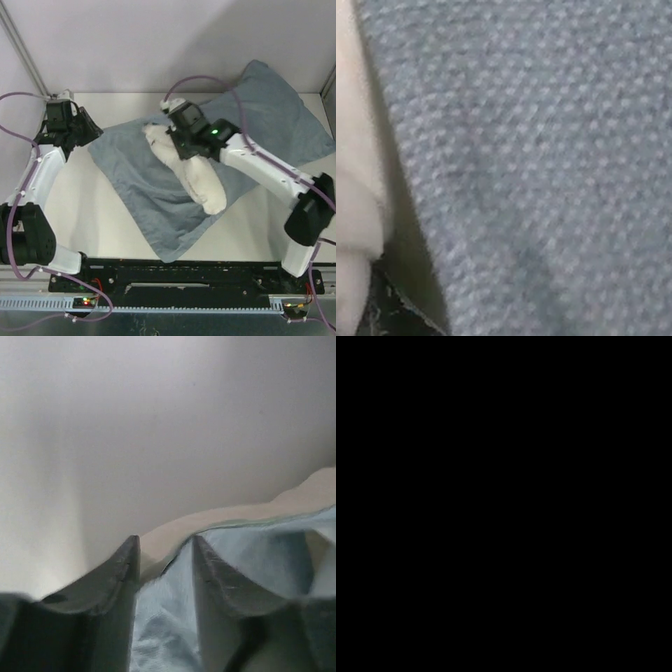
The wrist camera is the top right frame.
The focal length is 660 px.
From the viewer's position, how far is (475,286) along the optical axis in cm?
11.3

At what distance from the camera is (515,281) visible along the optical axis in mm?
115

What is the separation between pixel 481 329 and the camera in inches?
4.50

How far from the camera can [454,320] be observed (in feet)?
0.37
